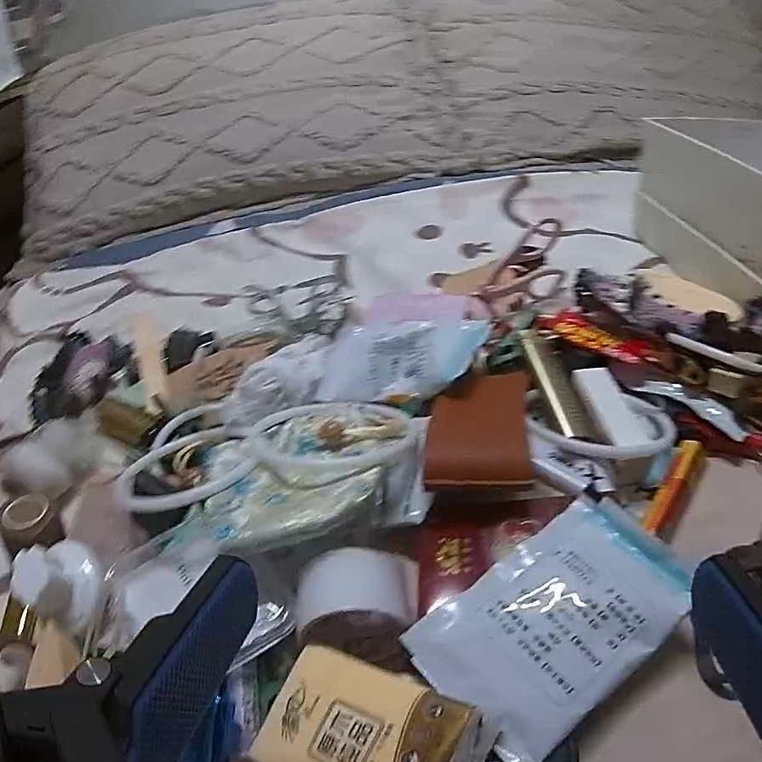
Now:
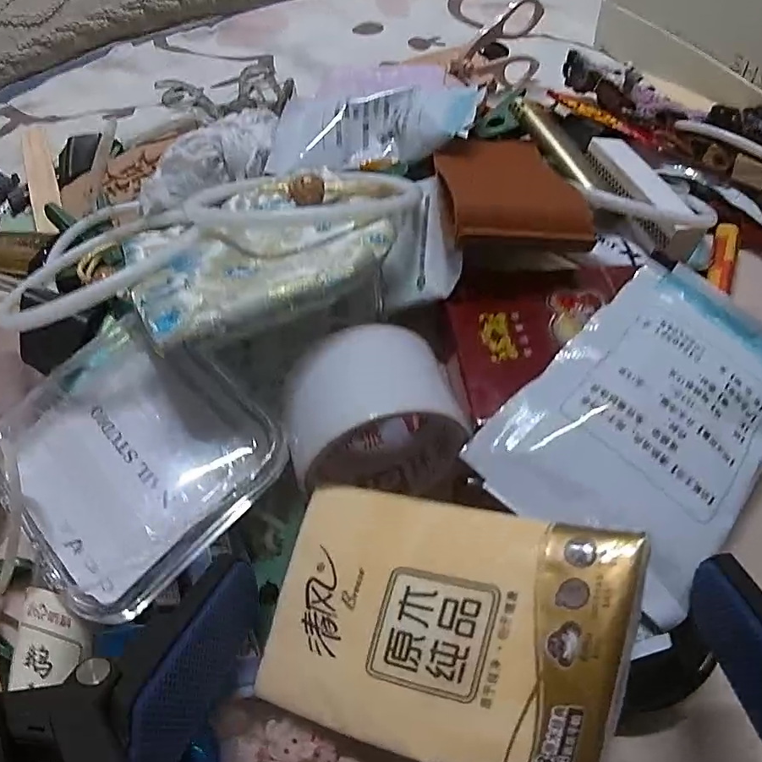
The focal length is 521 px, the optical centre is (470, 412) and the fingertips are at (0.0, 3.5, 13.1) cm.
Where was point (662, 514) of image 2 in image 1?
[526, 696]
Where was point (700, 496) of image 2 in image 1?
[561, 686]
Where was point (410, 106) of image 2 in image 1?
[428, 345]
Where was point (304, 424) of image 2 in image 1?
[306, 604]
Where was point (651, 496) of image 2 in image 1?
[519, 683]
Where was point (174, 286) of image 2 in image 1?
[232, 506]
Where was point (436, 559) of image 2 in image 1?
[357, 698]
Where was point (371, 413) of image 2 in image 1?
[342, 606]
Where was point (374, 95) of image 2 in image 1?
[404, 332]
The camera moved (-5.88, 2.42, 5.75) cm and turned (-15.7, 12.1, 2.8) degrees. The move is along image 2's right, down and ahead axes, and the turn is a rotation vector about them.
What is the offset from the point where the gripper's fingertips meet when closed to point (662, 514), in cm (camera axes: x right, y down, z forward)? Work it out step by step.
Match in image 1: (526, 696)
Lens distortion: large, but it has little effect on this depth
Without the rotation = (526, 696) rotated by (15.7, -12.1, -2.8) degrees = (424, 530)
Shift in x = 424 - 662 = -238 px
Pixels from centre = 424 - 470 = -46 px
Depth = (focal length · move right - pixels from centre · move ahead) / shift = (521 · (-5.88) - (-46) · 5.75) / (-238) = (-3063.48 - (-264.5)) / (-238) = -2798.98 / (-238) = 11.8 cm
Right of the camera ≈ 4.6 cm
Down from the camera ≈ 2.5 cm
From the fingertips = (right, down, depth) - fingertips = (4.6, 2.5, 11.8) - (0.0, 3.5, 13.1) = (4.6, -1.0, -1.3) cm
Between the fingers? maybe
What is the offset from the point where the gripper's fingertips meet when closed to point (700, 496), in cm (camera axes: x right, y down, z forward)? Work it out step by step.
Match in image 1: (561, 686)
Lens distortion: large, but it has little effect on this depth
Without the rotation = (561, 686) rotated by (15.7, -12.1, -2.8) degrees = (455, 519)
Shift in x = 455 - 700 = -245 px
Pixels from centre = 455 - 470 = -15 px
Depth = (focal length · move right - pixels from centre · move ahead) / shift = (521 · (-5.88) - (-15) · 5.75) / (-245) = (-3063.48 - (-86.25)) / (-245) = -2977.23 / (-245) = 12.2 cm
Right of the camera ≈ 5.8 cm
Down from the camera ≈ 2.1 cm
From the fingertips = (right, down, depth) - fingertips = (5.8, 2.1, 12.2) - (0.0, 3.5, 13.1) = (5.8, -1.4, -0.9) cm
Between the fingers? no
